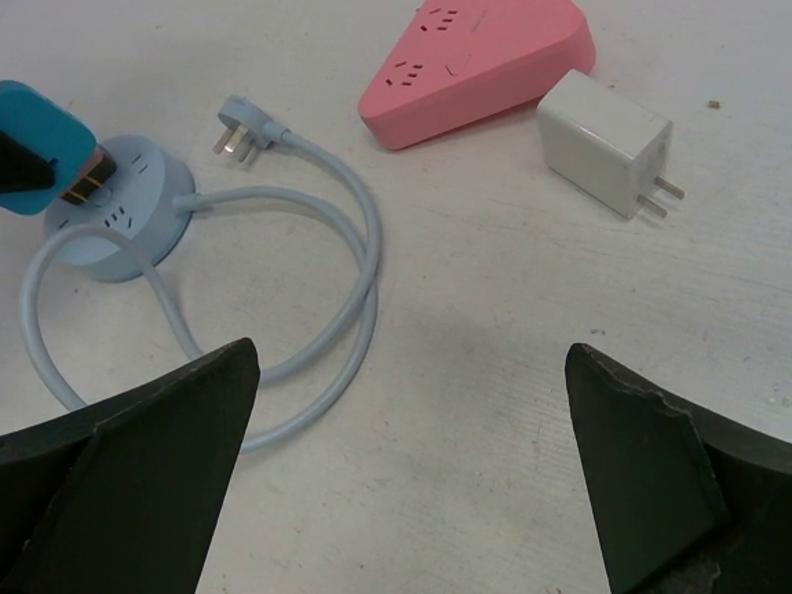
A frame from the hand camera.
Q1. Scanning upward from the bottom edge of the image, which of the pink triangular power strip or the white adapter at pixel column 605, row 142 do you hit last?
A1. The pink triangular power strip.

Q2. Trimming the image upward from its lower edge, which of the white adapter or the pink triangular power strip is the first to be trimmed off?
A2. The white adapter.

Q3. If the white adapter were dragged vertically to the bottom of the photo, would the bottom-left quarter contain it?
A3. No.

Q4. Coming at the white adapter from the side opposite the gripper: is that from the left or right in the image?
A4. Right.

